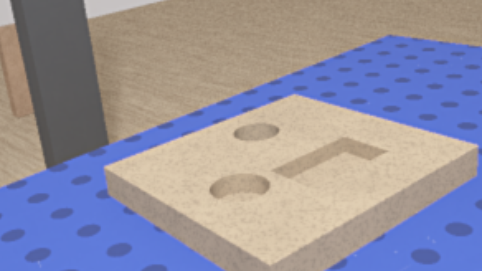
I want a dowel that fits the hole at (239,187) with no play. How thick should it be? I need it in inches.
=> 1.4
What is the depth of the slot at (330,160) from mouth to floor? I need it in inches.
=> 0.5
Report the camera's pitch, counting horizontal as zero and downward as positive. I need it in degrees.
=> 23
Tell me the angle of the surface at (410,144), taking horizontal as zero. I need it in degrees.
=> 0
